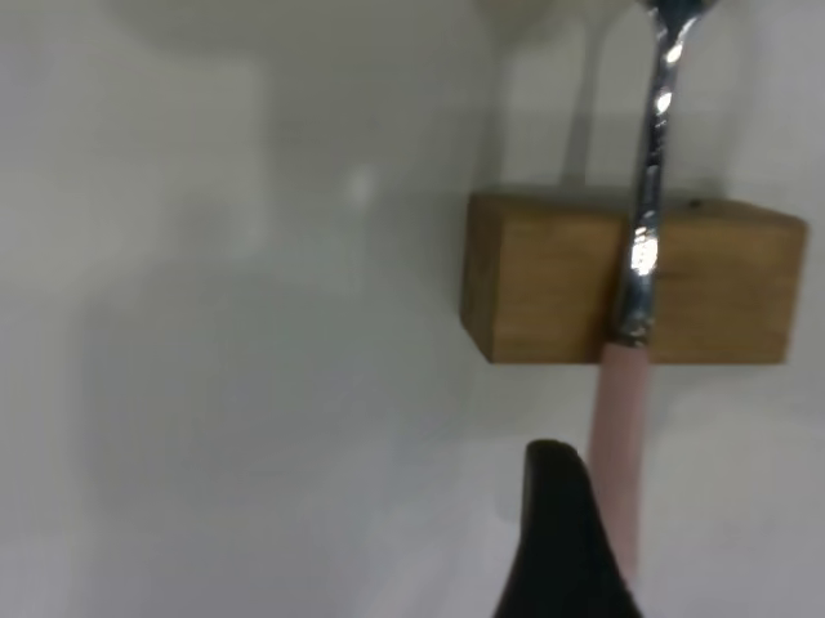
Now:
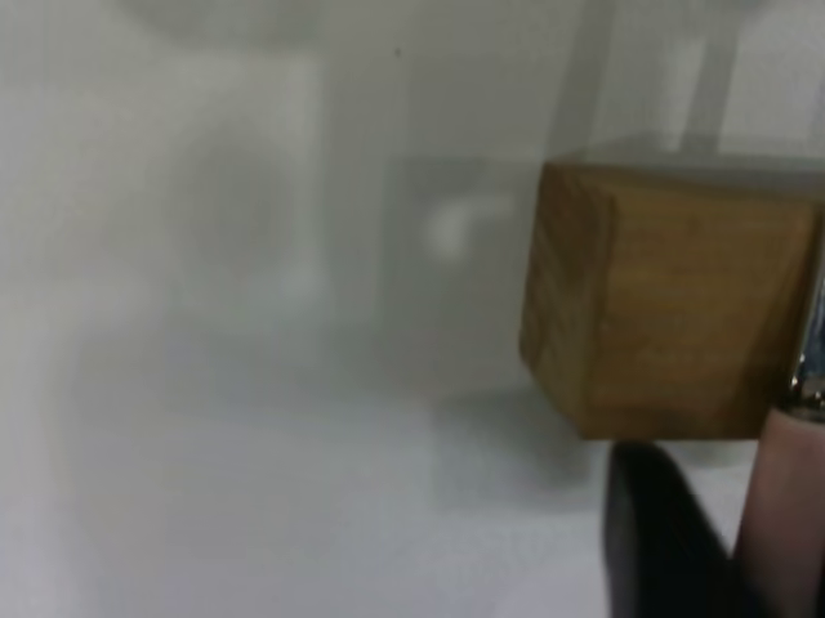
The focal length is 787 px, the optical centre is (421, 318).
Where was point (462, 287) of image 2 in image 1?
[425, 282]
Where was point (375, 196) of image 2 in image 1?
[364, 219]
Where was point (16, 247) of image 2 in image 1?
[121, 256]
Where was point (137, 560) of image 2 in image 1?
[195, 482]
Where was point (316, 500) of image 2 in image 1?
[324, 437]
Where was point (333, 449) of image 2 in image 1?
[336, 400]
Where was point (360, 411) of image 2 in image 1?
[355, 371]
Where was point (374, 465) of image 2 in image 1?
[365, 411]
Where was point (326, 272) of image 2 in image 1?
[331, 272]
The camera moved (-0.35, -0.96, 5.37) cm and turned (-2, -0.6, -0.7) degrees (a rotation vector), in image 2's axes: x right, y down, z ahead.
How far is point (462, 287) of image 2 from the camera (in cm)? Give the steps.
Same point in image 1: (425, 282)
Lens distortion: small
Without the rotation = (425, 282) rotated by (2, 0.6, 0.7) degrees = (434, 255)
Disparity in y = 255 − 287 = -32 px
Pixels from centre = 255 − 318 = -63 px
Depth = (focal length × move down − pixels from centre × move ahead) / disparity = (787 × (-0.96) − (-63) × 5.37) / (-32) = (-755.52 − (-338.31)) / (-32) = -417.21 / (-32) = 13.0 cm
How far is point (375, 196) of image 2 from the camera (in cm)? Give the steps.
Same point in image 1: (364, 219)
Lens distortion: small
Without the rotation = (364, 219) rotated by (2, 0.6, 0.7) degrees = (373, 190)
Disparity in y = 190 − 196 = -6 px, too small to triangulate
Depth ≈ 11.7 cm
